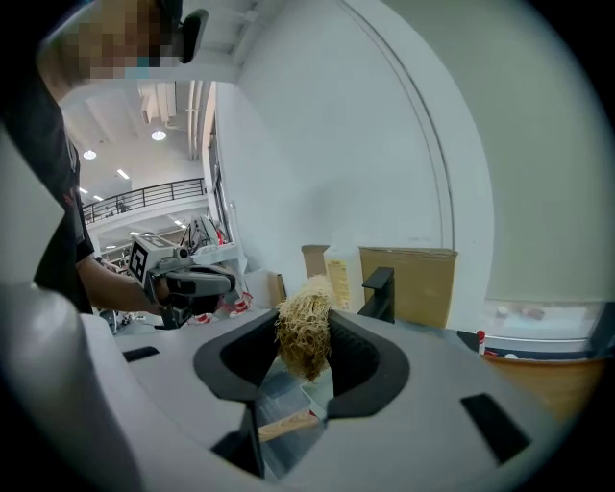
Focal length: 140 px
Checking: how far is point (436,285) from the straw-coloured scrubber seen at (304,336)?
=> 0.384 m.
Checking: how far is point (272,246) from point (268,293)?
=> 0.477 m.
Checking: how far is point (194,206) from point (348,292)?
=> 7.338 m.
